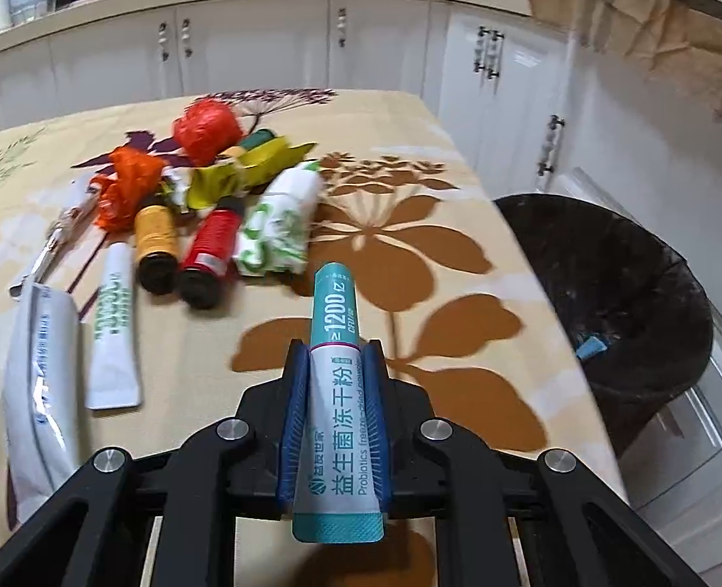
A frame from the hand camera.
Distance, the balled bag at pixel column 205, row 129 to the scrap at pixel column 591, row 347?
A. 241 mm B. 436 mm
=> B.
Ranking the balled bag at pixel column 205, row 129 and point column 187, row 89 by distance from the camera, which comes out farther?
A. the balled bag at pixel column 205, row 129 B. point column 187, row 89
=> B.
Answer this for the image: the table at pixel column 532, row 355 closer to the camera than the scrap at pixel column 591, row 347?
A. No B. Yes
=> B.
I'm wondering how far the teal sachet at pixel column 336, row 349 is from the flat pouch at pixel column 40, row 388.
A. 50 mm B. 11 mm C. 23 mm D. 107 mm
=> D.
Check whether the distance from the camera to the tube at pixel column 113, row 336 is below 320 mm.
A. Yes B. No
=> A.
